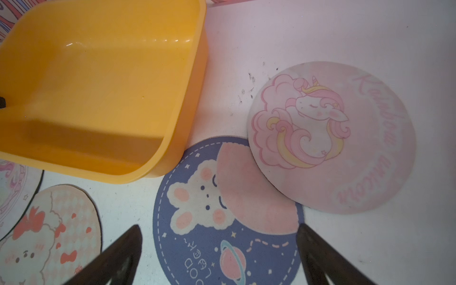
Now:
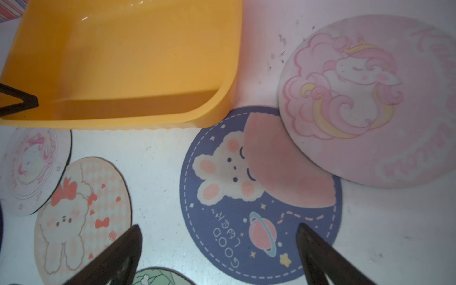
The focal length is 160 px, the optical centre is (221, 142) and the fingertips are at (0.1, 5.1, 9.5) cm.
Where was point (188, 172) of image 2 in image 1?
[162, 200]
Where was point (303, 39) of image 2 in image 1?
[269, 78]
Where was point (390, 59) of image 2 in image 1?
[339, 99]
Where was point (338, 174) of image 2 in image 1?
[300, 202]
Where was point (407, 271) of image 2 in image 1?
out of view
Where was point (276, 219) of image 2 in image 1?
[246, 247]
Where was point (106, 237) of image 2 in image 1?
[71, 273]
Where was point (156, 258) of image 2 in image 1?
out of view
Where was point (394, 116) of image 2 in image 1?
[344, 148]
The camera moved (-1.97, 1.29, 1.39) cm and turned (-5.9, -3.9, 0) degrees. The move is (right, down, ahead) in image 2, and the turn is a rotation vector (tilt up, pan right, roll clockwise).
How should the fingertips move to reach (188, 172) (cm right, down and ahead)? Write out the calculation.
In image 1: (162, 200)
Lens distortion: small
With the camera's turn undone = (162, 200) rotated by (5.9, 3.9, 0) degrees = (176, 181)
Shift in x = 176 - 188 = -12 px
Pixels from centre = 176 - 221 = -45 px
Depth = (focal length * move right - pixels from centre * move ahead) / shift = (160 * (-1.97) - (-45) * 1.39) / (-12) = (-315.2 - (-62.55)) / (-12) = -252.65 / (-12) = 21.1 cm
Right of the camera ~ -4.4 cm
Down from the camera ~ 3.7 cm
From the fingertips = (right, down, depth) - fingertips = (-4.4, 3.7, 21.1) - (0.1, 5.1, 9.5) = (-4.5, -1.4, 11.6) cm
Would the fingertips close on that exact spot? no
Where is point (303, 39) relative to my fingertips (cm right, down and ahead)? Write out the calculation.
In image 1: (269, 78)
Lens distortion: small
With the camera's turn undone = (269, 78) rotated by (5.9, 3.9, 0) degrees = (284, 56)
Shift in x = 284 - 303 = -19 px
Pixels from centre = 284 - 221 = 63 px
Depth = (focal length * move right - pixels from centre * move ahead) / shift = (160 * (-1.97) - 63 * 1.39) / (-19) = (-315.2 - 87.57) / (-19) = -402.77 / (-19) = 21.2 cm
Right of the camera ~ 10.9 cm
Down from the camera ~ -12.8 cm
From the fingertips = (right, down, depth) - fingertips = (10.9, -12.8, 21.2) - (0.1, 5.1, 9.5) = (10.8, -17.9, 11.7) cm
Would the fingertips close on that exact spot? no
